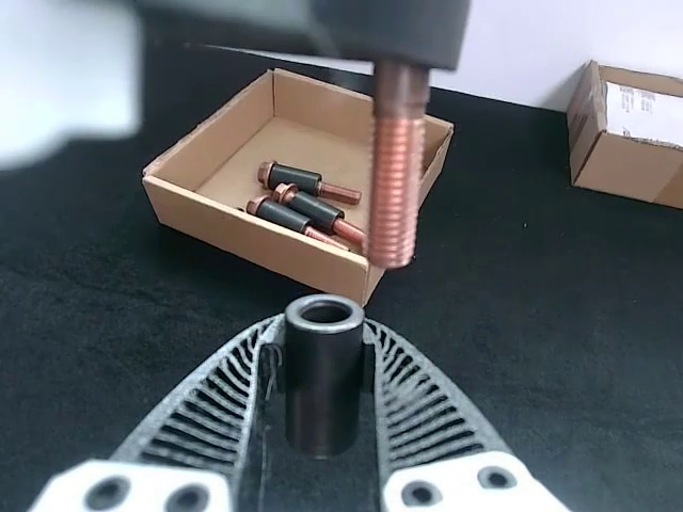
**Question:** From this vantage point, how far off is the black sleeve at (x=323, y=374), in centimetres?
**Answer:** 11.6 centimetres

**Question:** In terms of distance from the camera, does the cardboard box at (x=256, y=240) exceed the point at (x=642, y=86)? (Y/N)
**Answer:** N

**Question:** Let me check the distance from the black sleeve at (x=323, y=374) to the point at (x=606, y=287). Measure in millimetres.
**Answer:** 272 millimetres

